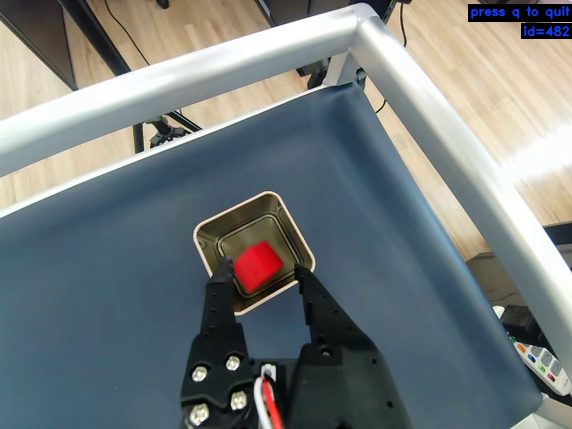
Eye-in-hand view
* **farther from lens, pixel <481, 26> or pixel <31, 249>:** pixel <481, 26>
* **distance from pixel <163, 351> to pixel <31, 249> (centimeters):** 19
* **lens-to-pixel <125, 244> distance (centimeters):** 25
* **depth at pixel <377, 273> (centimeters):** 26
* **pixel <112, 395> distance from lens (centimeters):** 21
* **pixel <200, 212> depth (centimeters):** 26
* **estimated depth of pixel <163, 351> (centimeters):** 22
